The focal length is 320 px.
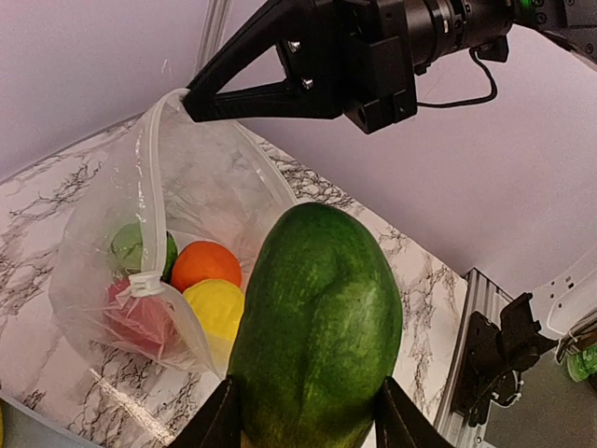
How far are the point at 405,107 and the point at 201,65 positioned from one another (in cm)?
63.2

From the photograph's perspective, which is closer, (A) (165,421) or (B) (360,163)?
(A) (165,421)

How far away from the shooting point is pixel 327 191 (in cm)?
57.6

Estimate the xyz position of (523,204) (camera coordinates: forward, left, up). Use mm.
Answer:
(469, -393, 45)

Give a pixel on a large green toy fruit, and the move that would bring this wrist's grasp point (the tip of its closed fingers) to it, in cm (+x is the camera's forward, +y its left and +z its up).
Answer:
(316,328), offset (-1.8, -0.2, 2.9)

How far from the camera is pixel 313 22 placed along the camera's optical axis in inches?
4.66

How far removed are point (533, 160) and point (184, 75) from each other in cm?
70.5

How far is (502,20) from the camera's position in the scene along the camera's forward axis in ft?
0.436

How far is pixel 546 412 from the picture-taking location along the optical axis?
1.267ft

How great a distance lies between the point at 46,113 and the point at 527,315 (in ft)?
2.507

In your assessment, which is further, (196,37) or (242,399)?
(196,37)

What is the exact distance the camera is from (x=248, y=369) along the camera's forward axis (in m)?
0.082

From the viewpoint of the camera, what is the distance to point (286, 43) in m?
0.130

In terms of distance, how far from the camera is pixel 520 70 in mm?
364

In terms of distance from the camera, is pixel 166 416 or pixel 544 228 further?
pixel 544 228

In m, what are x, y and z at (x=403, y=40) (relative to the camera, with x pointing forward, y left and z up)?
(0.111, -0.041, 0.079)

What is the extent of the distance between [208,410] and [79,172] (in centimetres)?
48.9

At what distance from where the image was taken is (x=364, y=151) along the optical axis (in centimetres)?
57.1

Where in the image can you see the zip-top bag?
(93,279)
